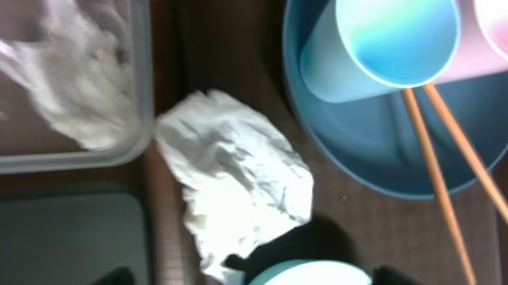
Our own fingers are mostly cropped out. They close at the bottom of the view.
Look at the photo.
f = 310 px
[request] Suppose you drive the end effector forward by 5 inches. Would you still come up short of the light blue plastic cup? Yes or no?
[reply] yes
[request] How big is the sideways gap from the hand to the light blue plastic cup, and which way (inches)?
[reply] 3.5 inches right
